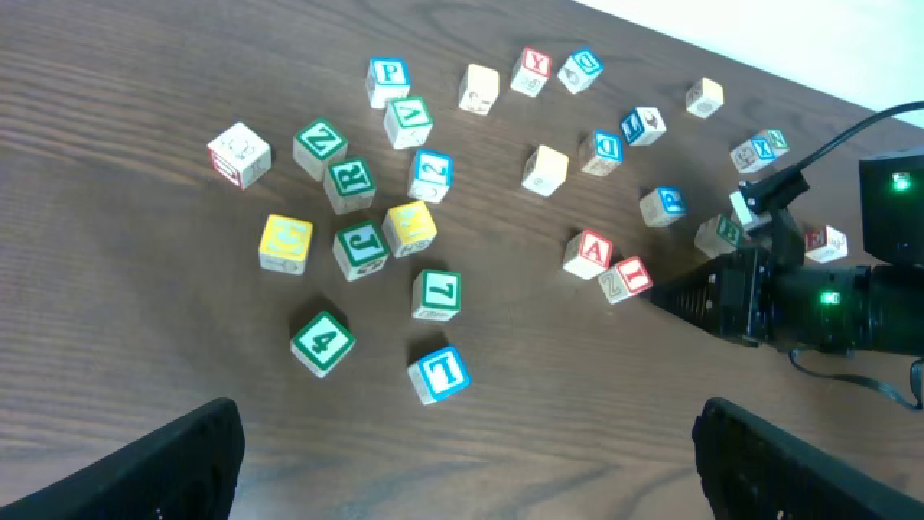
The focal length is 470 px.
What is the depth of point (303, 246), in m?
0.322
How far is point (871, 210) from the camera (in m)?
0.275
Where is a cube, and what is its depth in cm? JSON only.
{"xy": [286, 231], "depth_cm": 32.2}
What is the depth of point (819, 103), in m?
0.690
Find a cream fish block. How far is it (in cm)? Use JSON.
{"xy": [546, 165], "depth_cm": 42.3}
